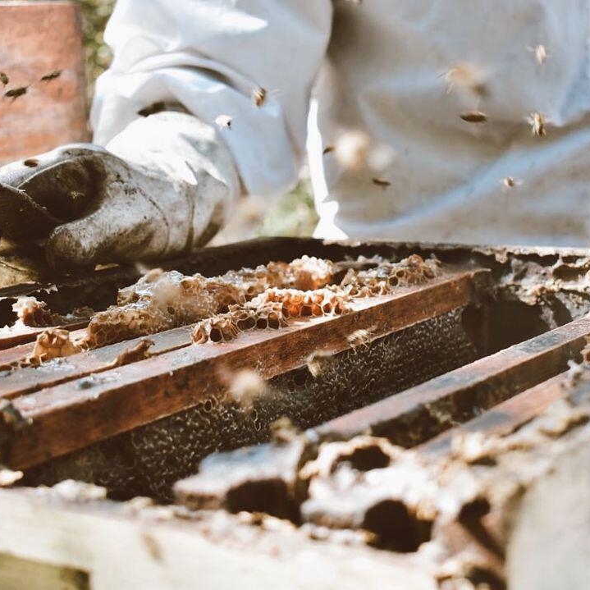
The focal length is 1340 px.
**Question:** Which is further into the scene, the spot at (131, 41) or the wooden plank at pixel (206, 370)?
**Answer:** The spot at (131, 41)

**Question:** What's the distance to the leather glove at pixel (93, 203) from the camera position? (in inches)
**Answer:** 44.9in

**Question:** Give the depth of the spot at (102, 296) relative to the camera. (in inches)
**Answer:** 44.4in

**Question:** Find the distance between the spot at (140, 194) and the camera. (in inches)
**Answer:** 45.9in

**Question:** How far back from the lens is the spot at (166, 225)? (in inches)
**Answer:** 47.2in

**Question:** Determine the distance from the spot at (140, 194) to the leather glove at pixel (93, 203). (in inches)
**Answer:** 1.8in

